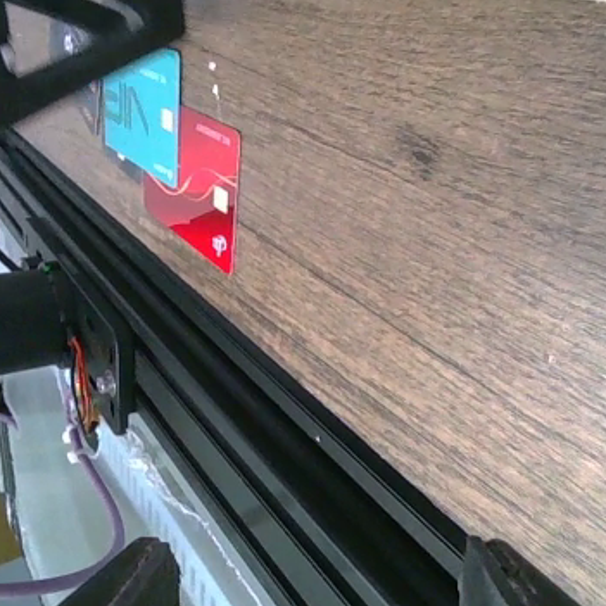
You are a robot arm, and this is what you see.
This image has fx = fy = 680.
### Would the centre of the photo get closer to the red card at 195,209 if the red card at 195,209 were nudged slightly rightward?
yes

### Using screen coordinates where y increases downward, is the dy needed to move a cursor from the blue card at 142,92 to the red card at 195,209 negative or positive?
positive

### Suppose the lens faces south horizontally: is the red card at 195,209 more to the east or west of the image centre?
east

